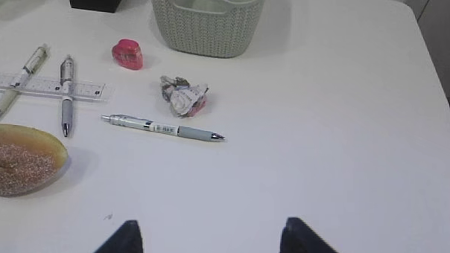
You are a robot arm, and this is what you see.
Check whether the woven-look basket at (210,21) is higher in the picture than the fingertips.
Yes.
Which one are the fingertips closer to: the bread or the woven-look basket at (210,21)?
The bread.
